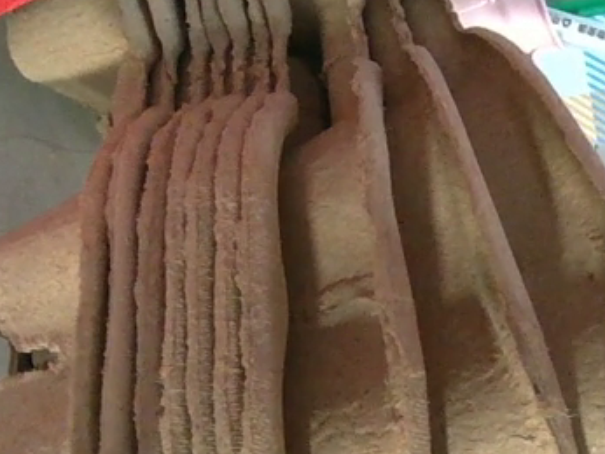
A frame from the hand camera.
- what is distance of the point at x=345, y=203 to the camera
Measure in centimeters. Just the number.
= 10.0
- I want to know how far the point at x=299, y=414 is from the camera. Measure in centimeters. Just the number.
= 9.7
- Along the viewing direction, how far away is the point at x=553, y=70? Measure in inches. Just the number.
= 30.0
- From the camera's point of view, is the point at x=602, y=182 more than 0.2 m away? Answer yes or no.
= no
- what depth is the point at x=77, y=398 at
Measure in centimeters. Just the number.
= 11.0
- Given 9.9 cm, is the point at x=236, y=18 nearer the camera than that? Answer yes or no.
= no
